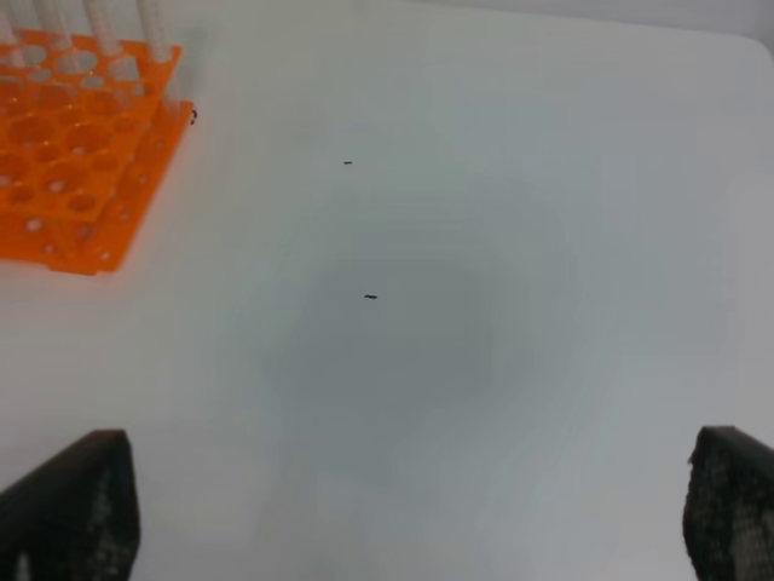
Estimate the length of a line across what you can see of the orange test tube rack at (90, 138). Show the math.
Real size ≈ 14.9 cm
Edge pixels: (96, 46), (96, 272)
Apparent size = 272 − 46 = 226 px
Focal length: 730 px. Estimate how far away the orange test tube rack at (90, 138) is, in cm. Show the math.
Depth = focal length × real size ÷ apparent size = 730 × 14.9 ÷ 226 = 48.1 cm
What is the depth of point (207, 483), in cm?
38.0
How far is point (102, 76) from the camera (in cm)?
48.3
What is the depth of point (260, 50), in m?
0.616
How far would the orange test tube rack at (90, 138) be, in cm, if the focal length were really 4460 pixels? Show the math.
Depth = focal length × real size ÷ apparent size = 4460 × 14.9 ÷ 226 = 294.0 cm
